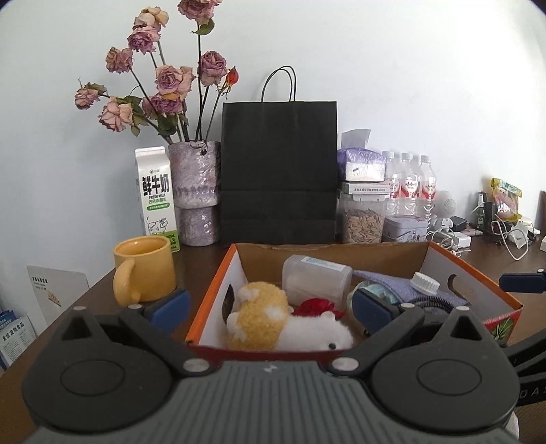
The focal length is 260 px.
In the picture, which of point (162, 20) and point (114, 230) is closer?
point (162, 20)

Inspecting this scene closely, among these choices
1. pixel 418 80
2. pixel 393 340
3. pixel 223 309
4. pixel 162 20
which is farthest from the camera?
pixel 418 80

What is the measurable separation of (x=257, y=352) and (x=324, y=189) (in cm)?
43.1

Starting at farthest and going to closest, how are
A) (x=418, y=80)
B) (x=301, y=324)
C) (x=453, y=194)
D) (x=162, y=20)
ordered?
(x=453, y=194) > (x=418, y=80) > (x=162, y=20) > (x=301, y=324)

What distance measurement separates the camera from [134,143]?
2.022ft

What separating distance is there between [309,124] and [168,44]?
47.4cm

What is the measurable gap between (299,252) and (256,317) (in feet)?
0.557

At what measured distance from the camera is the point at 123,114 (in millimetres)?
400

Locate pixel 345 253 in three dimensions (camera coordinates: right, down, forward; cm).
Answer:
(11.2, 3.8, 37.2)

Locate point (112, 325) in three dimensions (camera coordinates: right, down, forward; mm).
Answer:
(-60, 37, 77)

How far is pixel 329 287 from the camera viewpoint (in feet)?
0.973

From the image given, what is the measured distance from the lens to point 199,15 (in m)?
0.299

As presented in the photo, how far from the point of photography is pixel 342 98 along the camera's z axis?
0.586m

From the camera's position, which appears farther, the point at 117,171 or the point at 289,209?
the point at 117,171

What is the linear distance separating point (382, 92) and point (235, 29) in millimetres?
435

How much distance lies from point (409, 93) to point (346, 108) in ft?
0.696

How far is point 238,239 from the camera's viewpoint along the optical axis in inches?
22.53

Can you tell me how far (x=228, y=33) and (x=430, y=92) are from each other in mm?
602

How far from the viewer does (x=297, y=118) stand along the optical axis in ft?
1.675

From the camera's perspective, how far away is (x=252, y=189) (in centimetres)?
54.6

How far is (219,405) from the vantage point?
1.73 inches

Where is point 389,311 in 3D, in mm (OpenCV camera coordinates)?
(52, 37, 99)

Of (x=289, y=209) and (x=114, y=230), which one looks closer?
(x=289, y=209)
